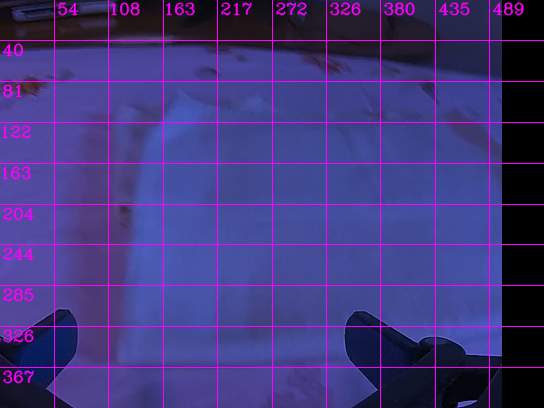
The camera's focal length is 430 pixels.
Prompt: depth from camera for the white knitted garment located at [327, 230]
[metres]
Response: 0.304

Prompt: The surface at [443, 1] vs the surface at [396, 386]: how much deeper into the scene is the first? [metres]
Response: 1.100

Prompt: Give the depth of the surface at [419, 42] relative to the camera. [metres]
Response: 1.015

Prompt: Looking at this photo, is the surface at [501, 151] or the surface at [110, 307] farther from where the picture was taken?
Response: surface at [501, 151]

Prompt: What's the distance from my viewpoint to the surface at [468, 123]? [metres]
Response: 0.432

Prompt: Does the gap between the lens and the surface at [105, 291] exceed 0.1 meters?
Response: yes

